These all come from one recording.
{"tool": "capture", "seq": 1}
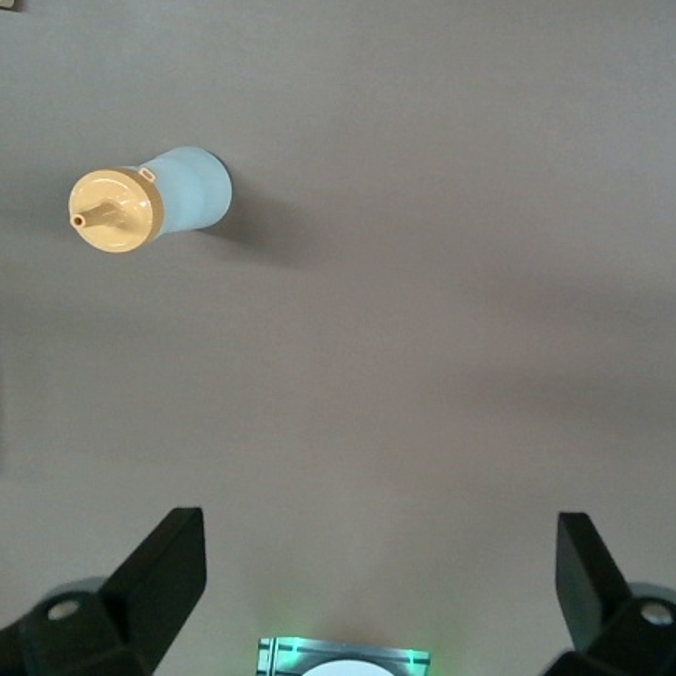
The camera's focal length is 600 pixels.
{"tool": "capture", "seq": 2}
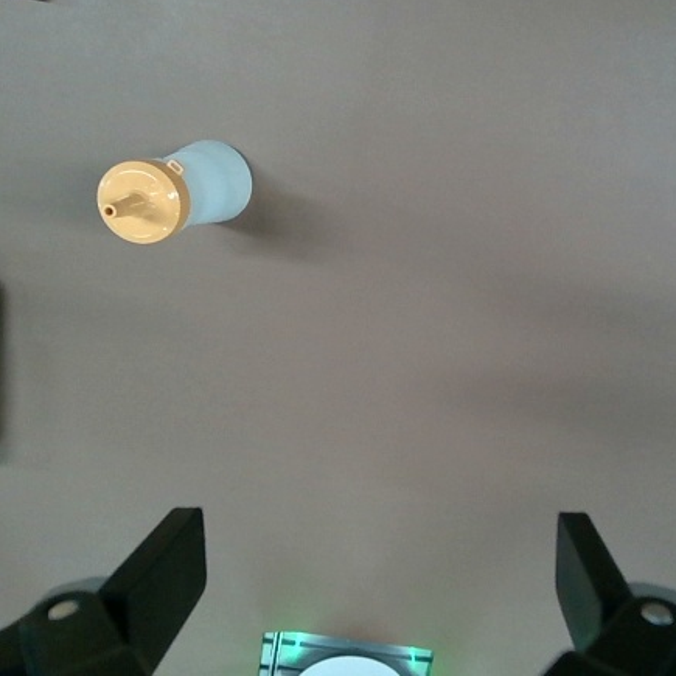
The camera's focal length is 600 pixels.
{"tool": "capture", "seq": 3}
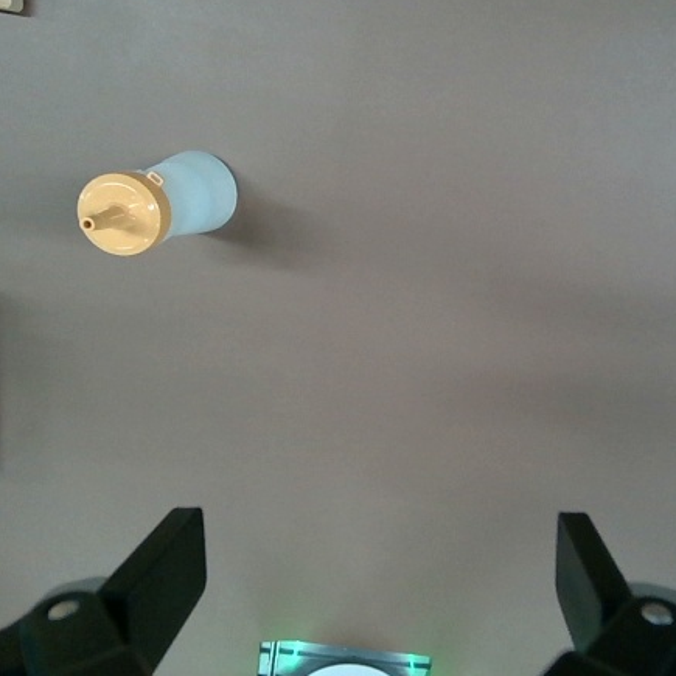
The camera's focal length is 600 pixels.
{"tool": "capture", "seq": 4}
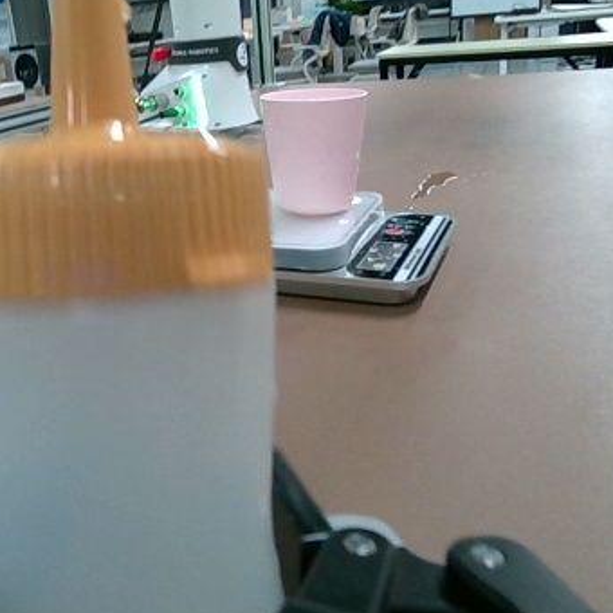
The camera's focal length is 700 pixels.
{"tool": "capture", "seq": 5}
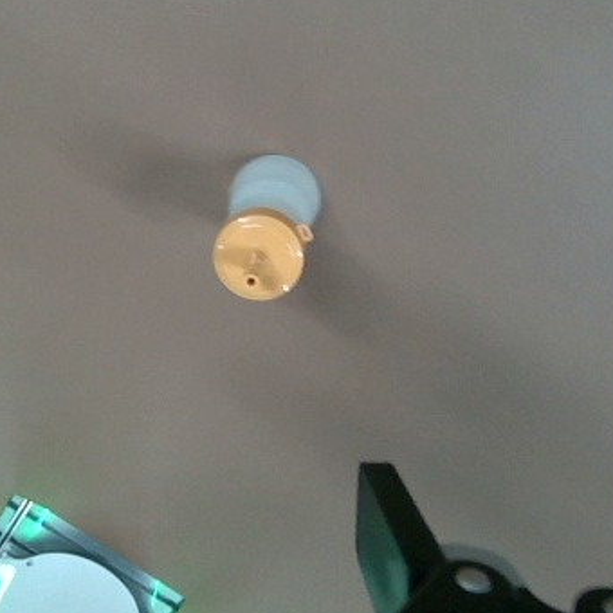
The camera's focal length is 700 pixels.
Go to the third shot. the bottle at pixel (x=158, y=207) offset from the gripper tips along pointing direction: 234 mm
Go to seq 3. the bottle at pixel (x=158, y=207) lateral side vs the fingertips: left
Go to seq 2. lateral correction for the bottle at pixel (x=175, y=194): left
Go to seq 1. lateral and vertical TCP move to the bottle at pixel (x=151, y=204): 161 mm to the left, 98 mm up
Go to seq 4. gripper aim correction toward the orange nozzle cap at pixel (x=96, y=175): 4 mm to the left, 74 mm up
